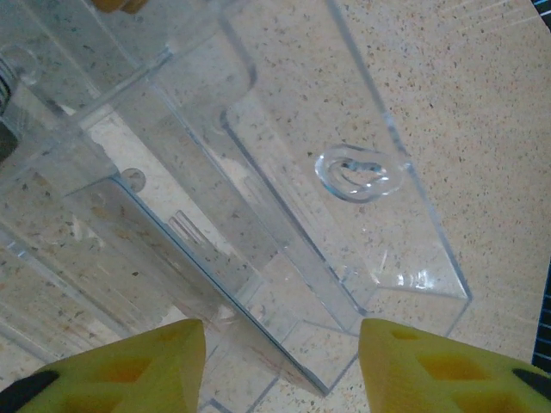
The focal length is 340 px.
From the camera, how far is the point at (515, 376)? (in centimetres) 6.0 centimetres
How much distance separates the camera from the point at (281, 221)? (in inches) 7.1 inches
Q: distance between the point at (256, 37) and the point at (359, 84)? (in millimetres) 74 millimetres
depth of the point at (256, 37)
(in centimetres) 16.2 centimetres
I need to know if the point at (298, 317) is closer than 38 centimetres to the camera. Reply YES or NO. YES
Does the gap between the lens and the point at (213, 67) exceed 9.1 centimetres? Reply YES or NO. YES
